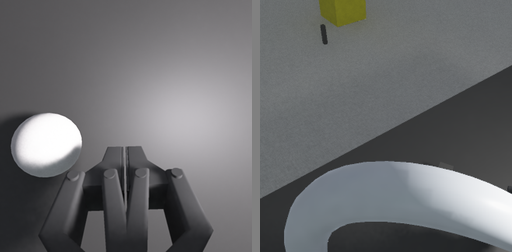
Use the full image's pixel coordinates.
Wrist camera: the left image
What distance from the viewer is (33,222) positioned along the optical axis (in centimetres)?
13.1

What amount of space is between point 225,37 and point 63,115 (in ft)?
0.581

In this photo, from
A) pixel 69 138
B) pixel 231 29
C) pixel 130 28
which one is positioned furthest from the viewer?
pixel 231 29

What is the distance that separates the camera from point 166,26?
15.2cm

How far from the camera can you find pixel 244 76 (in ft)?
0.577

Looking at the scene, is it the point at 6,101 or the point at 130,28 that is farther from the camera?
the point at 130,28

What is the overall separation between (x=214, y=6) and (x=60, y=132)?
0.621 feet

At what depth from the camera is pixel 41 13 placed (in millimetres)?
126

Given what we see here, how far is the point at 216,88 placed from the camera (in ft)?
0.550

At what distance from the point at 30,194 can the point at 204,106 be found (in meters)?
0.175

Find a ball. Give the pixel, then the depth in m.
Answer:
(46, 145), 0.092 m

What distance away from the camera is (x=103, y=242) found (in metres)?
0.145

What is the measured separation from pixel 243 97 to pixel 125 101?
131 mm

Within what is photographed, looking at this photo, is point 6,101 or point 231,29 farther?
point 231,29

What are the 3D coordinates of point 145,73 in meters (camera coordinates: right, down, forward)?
(0.018, -0.047, 0.149)

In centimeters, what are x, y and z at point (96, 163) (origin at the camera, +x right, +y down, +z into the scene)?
(-2.5, 3.2, 14.1)

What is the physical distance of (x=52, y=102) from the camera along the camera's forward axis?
0.429ft

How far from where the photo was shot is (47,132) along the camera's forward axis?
94 mm
